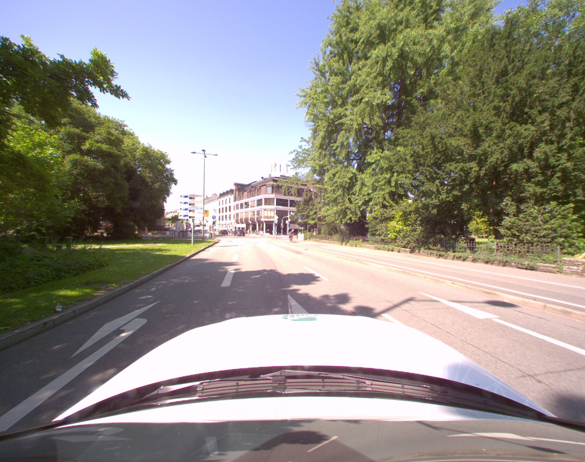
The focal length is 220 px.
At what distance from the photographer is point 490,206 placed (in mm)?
11204

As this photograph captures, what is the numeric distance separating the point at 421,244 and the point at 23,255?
1773cm

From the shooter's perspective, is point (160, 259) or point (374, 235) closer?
point (160, 259)

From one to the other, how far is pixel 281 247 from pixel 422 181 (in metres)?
14.5

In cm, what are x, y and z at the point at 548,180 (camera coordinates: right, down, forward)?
(994, -193, 844)

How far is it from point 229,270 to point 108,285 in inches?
149

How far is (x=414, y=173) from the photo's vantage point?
10625 mm

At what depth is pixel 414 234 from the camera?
14.1 meters

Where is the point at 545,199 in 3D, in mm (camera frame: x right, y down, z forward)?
(9953, -1233, 8560)

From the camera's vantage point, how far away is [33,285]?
5487 mm

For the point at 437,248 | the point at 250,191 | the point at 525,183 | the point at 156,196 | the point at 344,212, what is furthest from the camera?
the point at 250,191

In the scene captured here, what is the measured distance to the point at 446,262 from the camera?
10.4 meters

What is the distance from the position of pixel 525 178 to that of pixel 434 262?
4.97 metres

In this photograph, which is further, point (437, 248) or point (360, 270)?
point (437, 248)

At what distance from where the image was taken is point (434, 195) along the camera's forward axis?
10406 mm

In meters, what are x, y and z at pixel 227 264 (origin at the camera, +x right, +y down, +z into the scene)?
(-3.07, 1.55, 10.71)

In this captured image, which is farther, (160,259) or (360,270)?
(160,259)

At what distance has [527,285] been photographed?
19.5ft

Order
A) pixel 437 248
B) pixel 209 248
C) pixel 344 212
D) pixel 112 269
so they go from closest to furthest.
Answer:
pixel 112 269 < pixel 437 248 < pixel 209 248 < pixel 344 212

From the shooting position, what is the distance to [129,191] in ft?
82.5

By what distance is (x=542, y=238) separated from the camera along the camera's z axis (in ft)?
27.1

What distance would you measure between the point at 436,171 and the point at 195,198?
19.4m

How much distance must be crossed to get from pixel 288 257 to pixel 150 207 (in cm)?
2125
